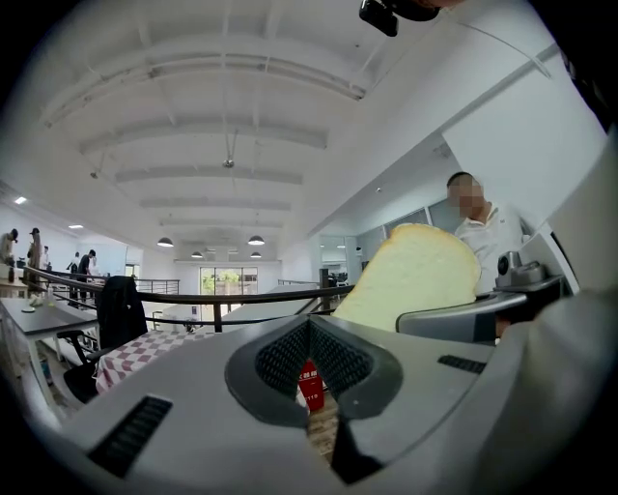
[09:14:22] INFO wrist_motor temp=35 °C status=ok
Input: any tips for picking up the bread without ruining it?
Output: grip it lightly so it doesn't squash or tear
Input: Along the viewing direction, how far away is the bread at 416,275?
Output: 0.4 feet or so.
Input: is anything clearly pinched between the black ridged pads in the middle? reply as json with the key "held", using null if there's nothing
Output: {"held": null}
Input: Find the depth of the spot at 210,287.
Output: Somewhere near 18.2 feet.
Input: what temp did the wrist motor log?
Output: 35 °C
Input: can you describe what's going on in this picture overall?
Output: it's a wide fisheye view of a bright, open room with a white ceiling and hanging lamps, with a grey gripper in the foreground. a pale slice of bread stands up just beyond it, and a person in a white top is on the right. there are railings, a table and a chair with dark clothing on the left, plus a few more people in the background.
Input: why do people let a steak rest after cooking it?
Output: resting helps the meat hold on to its juices when you cut it.
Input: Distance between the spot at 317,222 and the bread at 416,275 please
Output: The distance is about 9.4 feet.
